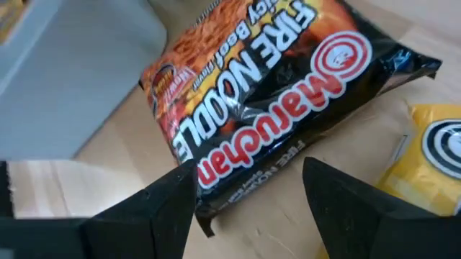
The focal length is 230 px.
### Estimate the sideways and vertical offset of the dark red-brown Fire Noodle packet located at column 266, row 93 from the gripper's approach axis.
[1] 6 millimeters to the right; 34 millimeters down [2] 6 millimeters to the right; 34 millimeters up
2

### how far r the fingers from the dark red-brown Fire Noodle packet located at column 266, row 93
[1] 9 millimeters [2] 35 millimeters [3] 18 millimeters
2

